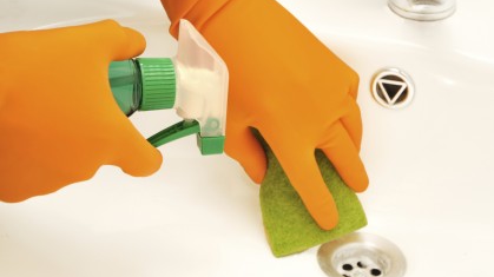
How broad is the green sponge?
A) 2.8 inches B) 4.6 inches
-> A
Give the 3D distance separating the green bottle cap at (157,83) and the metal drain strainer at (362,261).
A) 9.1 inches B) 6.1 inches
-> A
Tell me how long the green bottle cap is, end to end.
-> 1.3 inches.
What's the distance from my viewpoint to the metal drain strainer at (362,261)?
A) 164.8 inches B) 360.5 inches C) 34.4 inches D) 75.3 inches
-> C
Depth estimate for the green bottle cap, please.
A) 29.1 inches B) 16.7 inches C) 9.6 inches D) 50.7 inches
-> A
